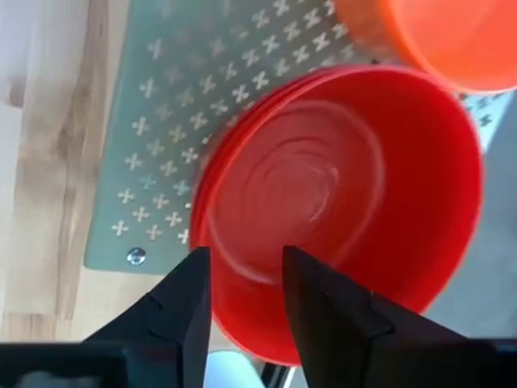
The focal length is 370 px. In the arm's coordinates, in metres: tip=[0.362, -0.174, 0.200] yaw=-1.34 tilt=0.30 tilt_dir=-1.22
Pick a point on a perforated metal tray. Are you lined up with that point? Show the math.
Perforated metal tray: at (187, 103)
Going straight down, the gripper lands at: (194, 193)
Gap right in the picture ≈ -0.003 m
Gap up in the picture ≈ 0.042 m
Picture right, in the arm's axes = (cos(yaw), sin(yaw)) = (cos(-1.34), sin(-1.34)) = (0.229, -0.973)
Picture up, in the arm's axes = (-sin(yaw), cos(yaw)) = (0.973, 0.229)
Move = gap right · picture right + gap up · picture up = -0.003 · (0.229, -0.973) + 0.042 · (0.973, 0.229) = (0.040, 0.013) m
New position = tip + move = (0.362, -0.174) + (0.040, 0.013) = (0.402, -0.161) m
Length of the move = √(0.040² + 0.013²) = 0.042 m
Lined up (within 0.02 m)? 0.042 ≥ 0.02, so no
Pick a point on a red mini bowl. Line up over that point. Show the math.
Red mini bowl: at (347, 195)
Going straight down, the gripper lands at: (194, 193)
Gap right in the picture ≈ 0.076 m
Gap up in the picture ≈ -0.004 m
Picture right, in the arm's axes = (cos(yaw), sin(yaw)) = (cos(-1.34), sin(-1.34)) = (0.229, -0.973)
Picture up, in the arm's axes = (-sin(yaw), cos(yaw)) = (0.973, 0.229)
Move = gap right · picture right + gap up · picture up = 0.076 · (0.229, -0.973) + (-0.004) · (0.973, 0.229) = (0.014, -0.075) m
New position = tip + move = (0.362, -0.174) + (0.014, -0.075) = (0.376, -0.249) m
Length of the move = √(0.014² + (-0.075)²) = 0.076 m
Lined up before the move (within 0.02 m)? 0.076 ≥ 0.02, so no
